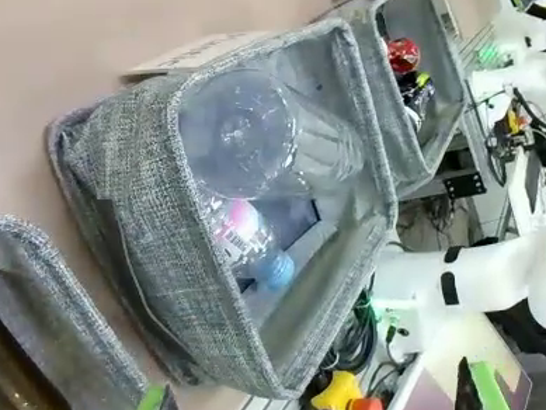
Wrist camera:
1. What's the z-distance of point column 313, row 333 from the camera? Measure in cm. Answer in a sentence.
Point column 313, row 333 is at a depth of 39.1 centimetres.
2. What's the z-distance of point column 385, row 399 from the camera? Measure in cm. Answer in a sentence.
Point column 385, row 399 is at a depth of 86.4 centimetres.
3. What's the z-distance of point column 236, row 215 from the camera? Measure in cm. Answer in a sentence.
Point column 236, row 215 is at a depth of 37.2 centimetres.
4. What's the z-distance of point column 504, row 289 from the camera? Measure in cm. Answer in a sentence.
Point column 504, row 289 is at a depth of 74.4 centimetres.
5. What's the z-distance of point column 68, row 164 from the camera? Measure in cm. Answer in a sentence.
Point column 68, row 164 is at a depth of 31.1 centimetres.
